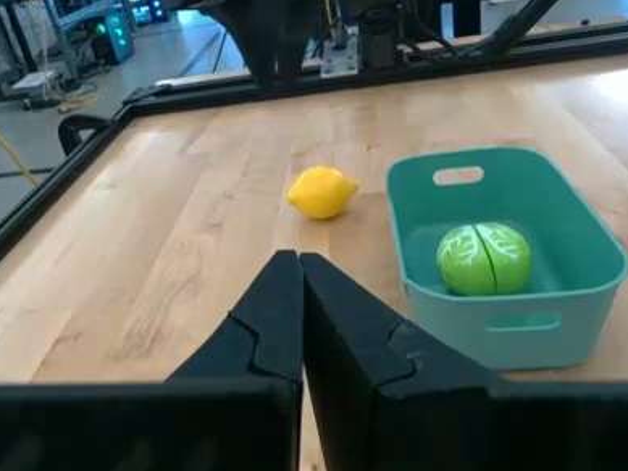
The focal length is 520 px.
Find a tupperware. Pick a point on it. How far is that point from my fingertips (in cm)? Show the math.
Where the fingertips would meet: at (304, 280), depth ~ 11.0 cm
Tupperware: at (527, 325), depth ~ 25.7 cm
Forward = object depth - fingertip depth = 25.7 - 11.0 = 14.7 cm
Right of the fingertips ~ 12.4 cm
Down from the fingertips ~ 4.8 cm
Straight-line distance = sqrt(forward**2 + right**2 + down**2) = sqrt(14.7**2 + 12.4**2 + 4.8**2) = 19.8 cm
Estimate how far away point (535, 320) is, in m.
0.26
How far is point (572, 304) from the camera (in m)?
0.24
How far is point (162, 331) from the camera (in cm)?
35.0
